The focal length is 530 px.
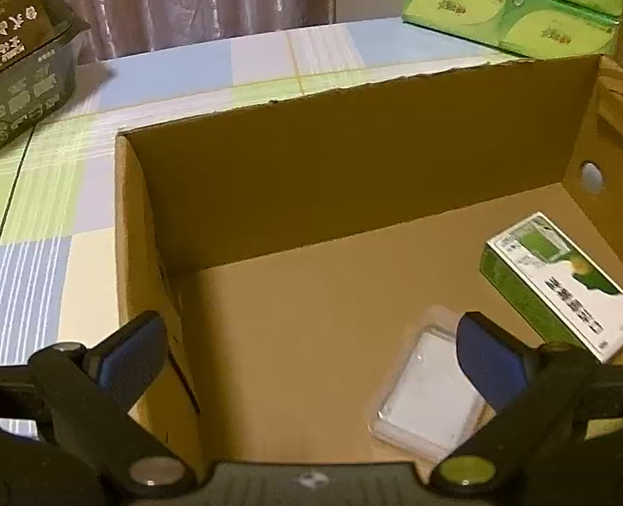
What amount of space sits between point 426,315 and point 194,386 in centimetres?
15.3

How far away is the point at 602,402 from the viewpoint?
0.274ft

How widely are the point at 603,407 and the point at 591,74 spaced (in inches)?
12.71

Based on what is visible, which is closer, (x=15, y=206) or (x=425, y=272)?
(x=425, y=272)

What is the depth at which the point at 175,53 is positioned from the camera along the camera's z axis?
578 millimetres

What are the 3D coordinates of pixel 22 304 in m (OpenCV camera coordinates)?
(-0.212, 0.042, 0.349)

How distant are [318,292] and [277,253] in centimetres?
4.4

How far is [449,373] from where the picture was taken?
309mm

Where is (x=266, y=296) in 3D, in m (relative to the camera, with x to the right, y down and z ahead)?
(-0.030, 0.029, 0.351)

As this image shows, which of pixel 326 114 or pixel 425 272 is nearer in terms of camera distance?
pixel 326 114

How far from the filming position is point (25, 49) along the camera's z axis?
41.9cm

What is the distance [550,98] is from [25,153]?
47.1cm

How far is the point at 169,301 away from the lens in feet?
1.043

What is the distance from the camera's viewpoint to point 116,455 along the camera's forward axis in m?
0.066

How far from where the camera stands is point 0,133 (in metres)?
0.455

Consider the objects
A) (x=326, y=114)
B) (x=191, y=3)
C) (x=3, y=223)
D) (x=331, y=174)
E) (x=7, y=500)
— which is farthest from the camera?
(x=191, y=3)

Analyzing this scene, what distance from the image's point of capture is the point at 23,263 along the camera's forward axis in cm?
37.4

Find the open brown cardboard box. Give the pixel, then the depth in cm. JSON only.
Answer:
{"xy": [360, 123], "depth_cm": 30.6}

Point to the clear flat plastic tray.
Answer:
(427, 396)

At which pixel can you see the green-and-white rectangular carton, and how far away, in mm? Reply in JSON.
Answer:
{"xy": [562, 289], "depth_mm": 309}
